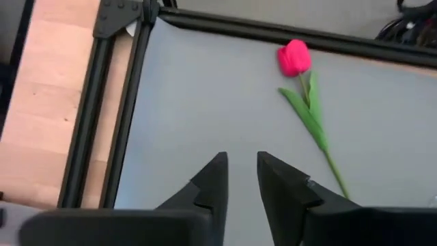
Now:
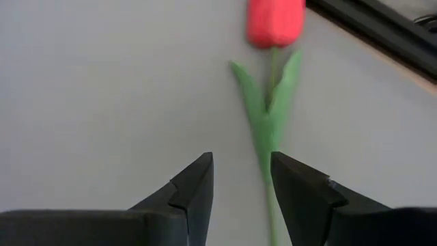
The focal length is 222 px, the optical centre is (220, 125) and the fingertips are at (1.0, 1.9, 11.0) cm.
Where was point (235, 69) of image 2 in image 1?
[282, 91]
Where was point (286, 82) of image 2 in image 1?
[312, 89]
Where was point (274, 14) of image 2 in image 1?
[293, 57]
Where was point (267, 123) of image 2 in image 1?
[310, 113]
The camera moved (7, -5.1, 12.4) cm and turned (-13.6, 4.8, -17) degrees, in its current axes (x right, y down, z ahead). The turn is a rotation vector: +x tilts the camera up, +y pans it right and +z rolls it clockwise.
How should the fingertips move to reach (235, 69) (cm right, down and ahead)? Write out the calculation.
Same point in image 1: (282, 91)
Lens distortion: small
Without the rotation = (282, 91) rotated by (13.6, -4.8, 17) degrees = (281, 54)
Parallax in x = 281 − 235 = 46 px
Pixels from centre = 281 − 220 = 61 px
Depth = (focal length × move right − pixels from centre × move ahead) / parallax = (222 × 7 − 61 × 12.4) / 46 = (1554 − 756.4) / 46 = 797.6 / 46 = 17.3 cm
Right of the camera = (x − centre x) × depth / focal length = (235 − 220) × 17.3 / 222 = 1.2 cm
Down from the camera = (y − centre y) × depth / focal length = (69 − 125) × 17.3 / 222 = -4.4 cm
From the fingertips = (right, down, depth) − fingertips = (1.2, -4.4, 17.3) − (1.0, 1.9, 11.0) = (0.2, -6.3, 6.3) cm
If I closed now, would that point be between the fingertips? no
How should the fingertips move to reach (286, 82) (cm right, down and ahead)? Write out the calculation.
Same point in image 1: (312, 89)
Lens distortion: small
Without the rotation = (312, 89) rotated by (13.6, -4.8, 17) degrees = (310, 62)
Parallax in x = 310 − 286 = 24 px
Pixels from centre = 310 − 220 = 90 px
Depth = (focal length × move right − pixels from centre × move ahead) / parallax = (222 × 7 − 90 × 12.4) / 24 = (1554 − 1116) / 24 = 438 / 24 = 18.2 cm
Right of the camera = (x − centre x) × depth / focal length = (286 − 220) × 18.2 / 222 = 5.4 cm
Down from the camera = (y − centre y) × depth / focal length = (82 − 125) × 18.2 / 222 = -3.5 cm
From the fingertips = (right, down, depth) − fingertips = (5.4, -3.5, 18.2) − (1.0, 1.9, 11.0) = (4.4, -5.4, 7.2) cm
If I closed now, would that point be between the fingertips? no
